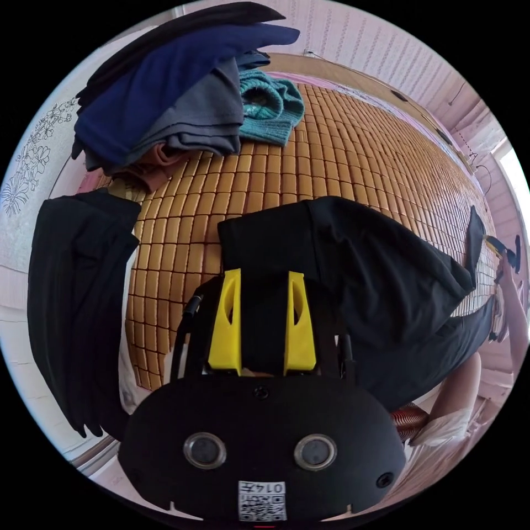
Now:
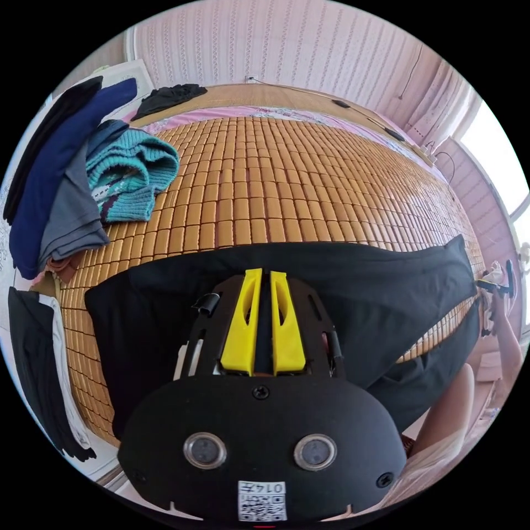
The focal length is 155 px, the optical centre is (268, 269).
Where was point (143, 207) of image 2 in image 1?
[284, 133]
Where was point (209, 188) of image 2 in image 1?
[335, 139]
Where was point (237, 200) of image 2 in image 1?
[359, 155]
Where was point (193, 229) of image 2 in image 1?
[332, 165]
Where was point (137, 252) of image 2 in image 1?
[277, 168]
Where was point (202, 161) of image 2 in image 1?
[318, 116]
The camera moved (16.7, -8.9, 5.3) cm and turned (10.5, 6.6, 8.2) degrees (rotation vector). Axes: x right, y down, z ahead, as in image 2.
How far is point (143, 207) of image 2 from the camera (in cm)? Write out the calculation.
Match in image 1: (284, 133)
Lens distortion: too large to triangulate
Depth by eye ≈ 18.5 cm
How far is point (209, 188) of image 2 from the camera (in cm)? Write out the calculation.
Match in image 1: (335, 139)
Lens distortion: too large to triangulate
Depth by eye ≈ 22.8 cm
